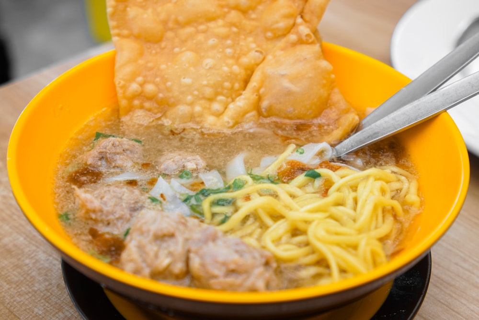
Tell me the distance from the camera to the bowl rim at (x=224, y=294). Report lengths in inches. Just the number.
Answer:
11.2
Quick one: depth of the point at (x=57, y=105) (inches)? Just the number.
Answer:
16.1
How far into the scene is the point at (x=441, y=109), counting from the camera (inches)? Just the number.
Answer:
15.1
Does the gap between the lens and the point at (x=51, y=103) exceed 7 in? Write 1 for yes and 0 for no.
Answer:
1
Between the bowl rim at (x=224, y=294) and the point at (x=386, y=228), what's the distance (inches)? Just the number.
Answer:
4.5
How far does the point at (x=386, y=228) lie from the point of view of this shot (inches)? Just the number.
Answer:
14.2
